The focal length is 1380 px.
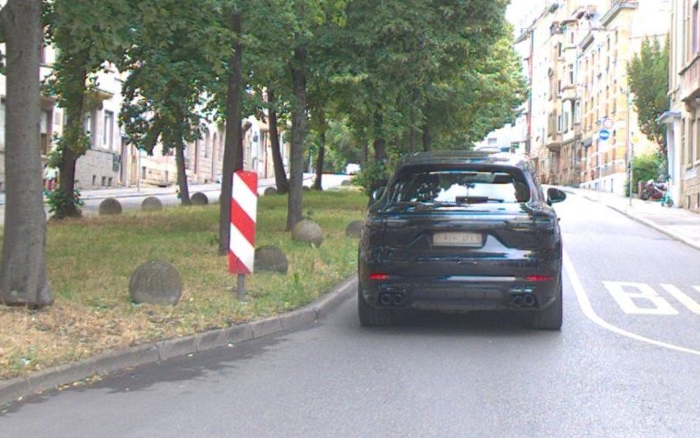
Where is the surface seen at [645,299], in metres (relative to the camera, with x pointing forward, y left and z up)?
(16.42, -3.55, -0.92)

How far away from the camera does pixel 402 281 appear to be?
12341 millimetres

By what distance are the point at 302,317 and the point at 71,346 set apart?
11.8ft

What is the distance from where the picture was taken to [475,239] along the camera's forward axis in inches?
481

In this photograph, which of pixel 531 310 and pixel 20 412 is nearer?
pixel 20 412

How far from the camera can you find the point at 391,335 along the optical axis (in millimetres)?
12819

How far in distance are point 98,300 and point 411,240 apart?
9.30 feet

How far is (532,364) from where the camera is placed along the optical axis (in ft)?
36.0

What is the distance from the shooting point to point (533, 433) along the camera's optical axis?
26.9 feet

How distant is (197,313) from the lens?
41.4 feet

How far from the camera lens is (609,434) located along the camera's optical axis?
8.19 metres

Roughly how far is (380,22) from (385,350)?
43.8 ft

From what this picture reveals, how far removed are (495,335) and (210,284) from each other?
140 inches

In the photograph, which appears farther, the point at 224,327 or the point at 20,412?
the point at 224,327

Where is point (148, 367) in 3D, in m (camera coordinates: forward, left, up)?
(10.74, 1.54, -1.08)

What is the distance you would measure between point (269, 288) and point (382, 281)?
2708 millimetres

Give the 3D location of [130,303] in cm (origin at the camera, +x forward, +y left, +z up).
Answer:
(1282, 200, -73)

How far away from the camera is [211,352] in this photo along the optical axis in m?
11.5

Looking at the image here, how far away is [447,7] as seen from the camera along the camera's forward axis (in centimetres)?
2401

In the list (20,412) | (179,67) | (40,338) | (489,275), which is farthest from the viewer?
(179,67)

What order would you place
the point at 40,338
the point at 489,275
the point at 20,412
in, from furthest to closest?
the point at 489,275 → the point at 40,338 → the point at 20,412

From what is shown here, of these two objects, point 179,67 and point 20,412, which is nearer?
point 20,412

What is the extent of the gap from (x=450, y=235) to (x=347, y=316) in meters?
2.55
